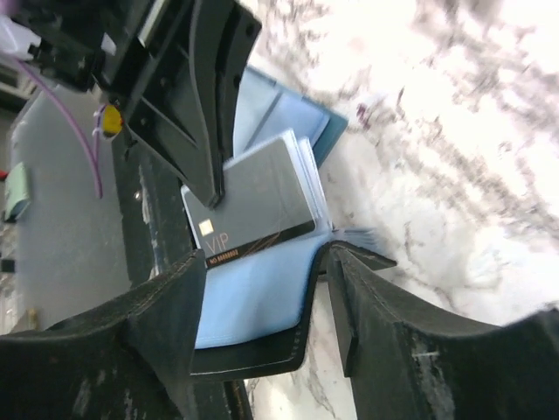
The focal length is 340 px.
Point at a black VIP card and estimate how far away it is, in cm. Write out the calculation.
Location: (263, 212)
Edges: (231, 165), (263, 249)
Size in pixels = √((263 − 231)² + (249 − 165)²) = 90 px
Real size ≈ 5.3 cm
Depth = focal length × real size ÷ size in pixels = 340 × 5.3 ÷ 90 = 20.0 cm
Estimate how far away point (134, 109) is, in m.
0.215
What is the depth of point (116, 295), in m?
0.465
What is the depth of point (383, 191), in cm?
27.2
